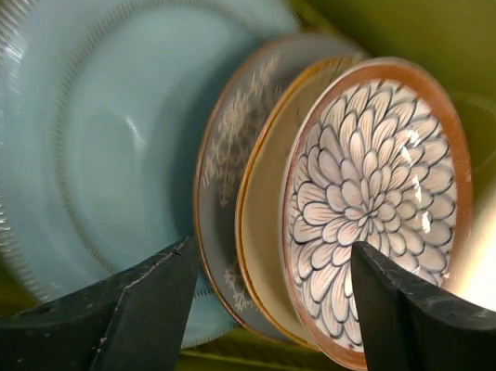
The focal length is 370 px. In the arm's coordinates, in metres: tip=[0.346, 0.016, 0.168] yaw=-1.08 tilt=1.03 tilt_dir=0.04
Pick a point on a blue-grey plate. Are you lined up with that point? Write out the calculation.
Blue-grey plate: at (113, 70)
Spot straight below the gripper: (211, 238)
Error right in the image: about -0.052 m
Error up in the image: about 0.077 m
Image right, in the arm's axes = (cos(yaw), sin(yaw)) = (cos(-1.08), sin(-1.08)) = (0.471, -0.882)
Image up, in the arm's axes = (-sin(yaw), cos(yaw)) = (0.882, 0.471)
Move = error right * image right + error up * image up = -0.052 * (0.471, -0.882) + 0.077 * (0.882, 0.471) = (0.043, 0.082) m
Goal = tip + move = (0.346, 0.016) + (0.043, 0.082) = (0.389, 0.098) m
Distance to move = sqrt(0.043^2 + 0.082^2) = 0.093 m
Lined up (within 0.02 m)? 0.093 >= 0.02, so no
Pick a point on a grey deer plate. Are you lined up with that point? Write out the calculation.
Grey deer plate: at (246, 102)
Spot straight below the gripper: (211, 238)
Error right in the image: about 0.018 m
Error up in the image: about 0.076 m
Image right, in the arm's axes = (cos(yaw), sin(yaw)) = (cos(-1.08), sin(-1.08)) = (0.471, -0.882)
Image up, in the arm's axes = (-sin(yaw), cos(yaw)) = (0.882, 0.471)
Move = error right * image right + error up * image up = 0.018 * (0.471, -0.882) + 0.076 * (0.882, 0.471) = (0.076, 0.020) m
Goal = tip + move = (0.346, 0.016) + (0.076, 0.020) = (0.422, 0.036) m
Distance to move = sqrt(0.076^2 + 0.020^2) = 0.079 m
Lined up (within 0.02 m)? 0.079 >= 0.02, so no
